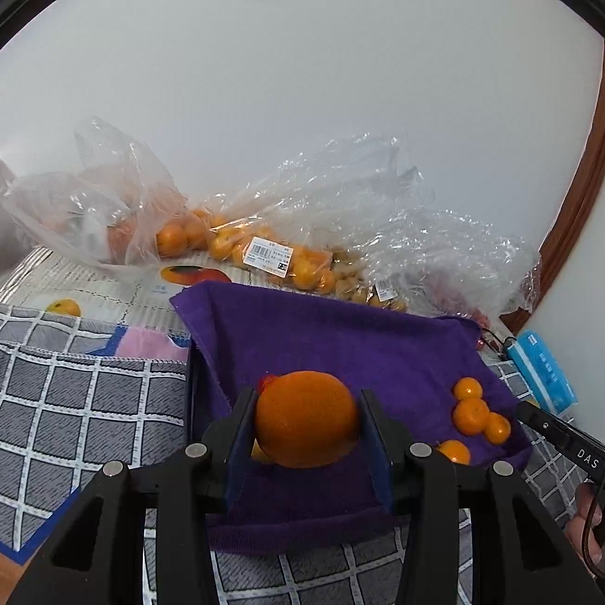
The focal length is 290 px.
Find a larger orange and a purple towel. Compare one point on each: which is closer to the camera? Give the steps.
Larger orange: at (307, 425), depth ≈ 9.5 cm
Purple towel: at (248, 332), depth ≈ 25.1 cm
Depths: 9.5 < 25.1
Answer: larger orange
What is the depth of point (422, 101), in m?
0.308
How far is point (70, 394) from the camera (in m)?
0.147
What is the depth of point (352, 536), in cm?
13.4
